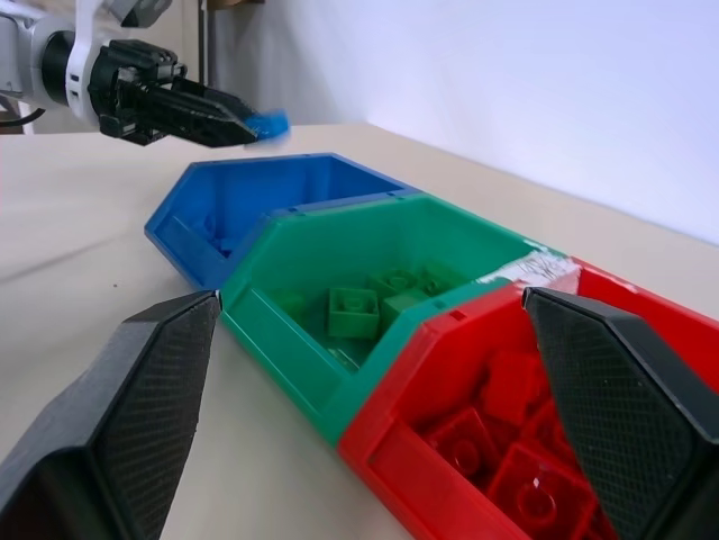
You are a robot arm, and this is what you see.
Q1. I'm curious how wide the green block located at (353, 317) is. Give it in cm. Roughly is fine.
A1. 3 cm.

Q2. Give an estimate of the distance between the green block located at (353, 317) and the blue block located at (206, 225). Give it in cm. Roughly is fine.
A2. 15 cm.

